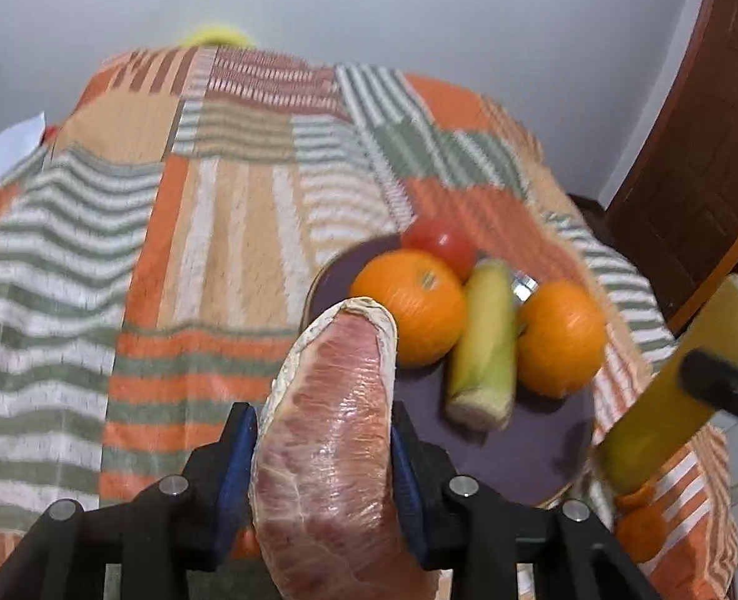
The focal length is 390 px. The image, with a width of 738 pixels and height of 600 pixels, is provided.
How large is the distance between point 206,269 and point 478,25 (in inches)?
56.08

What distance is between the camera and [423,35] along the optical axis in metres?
1.11

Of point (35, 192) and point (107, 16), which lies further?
point (107, 16)

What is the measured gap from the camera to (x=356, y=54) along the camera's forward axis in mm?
1114

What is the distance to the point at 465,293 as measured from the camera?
0.23m

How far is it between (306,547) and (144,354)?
0.440 feet

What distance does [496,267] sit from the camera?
0.24m

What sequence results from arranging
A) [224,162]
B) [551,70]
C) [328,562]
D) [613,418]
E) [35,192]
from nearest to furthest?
[328,562] → [35,192] → [613,418] → [224,162] → [551,70]

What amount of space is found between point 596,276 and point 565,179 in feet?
5.88

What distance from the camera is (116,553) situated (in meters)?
0.05

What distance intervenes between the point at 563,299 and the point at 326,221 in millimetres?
175

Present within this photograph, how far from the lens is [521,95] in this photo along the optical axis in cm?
137.2

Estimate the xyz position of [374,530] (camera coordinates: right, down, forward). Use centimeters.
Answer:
(0.3, 5.7, 8.4)

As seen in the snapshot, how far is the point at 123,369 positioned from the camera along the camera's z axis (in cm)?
15.7

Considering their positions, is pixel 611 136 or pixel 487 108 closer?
pixel 487 108

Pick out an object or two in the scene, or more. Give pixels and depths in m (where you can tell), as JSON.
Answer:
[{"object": "wooden door", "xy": [727, 119]}, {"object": "tomato", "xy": [442, 241], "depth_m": 0.229}, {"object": "dark plate", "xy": [526, 450], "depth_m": 0.196}, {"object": "pink peeled pomelo wedge", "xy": [329, 469], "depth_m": 0.091}]

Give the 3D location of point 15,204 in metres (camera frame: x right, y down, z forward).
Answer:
(-0.235, -0.069, 0.171)

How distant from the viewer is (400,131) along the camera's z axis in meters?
0.42
